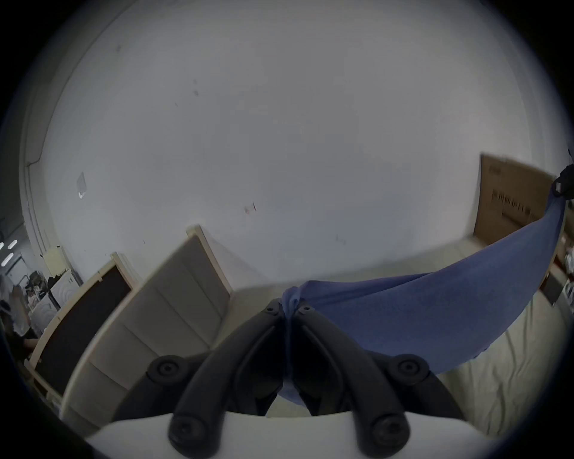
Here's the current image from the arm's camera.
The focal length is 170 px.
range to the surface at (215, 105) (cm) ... 49.5
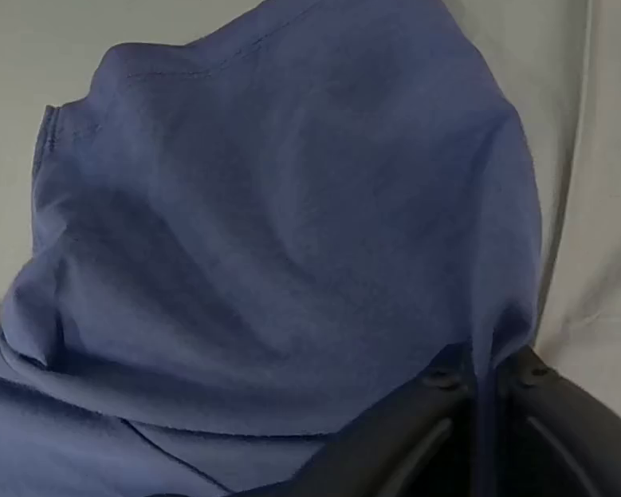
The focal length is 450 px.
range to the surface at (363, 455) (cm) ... 7.1
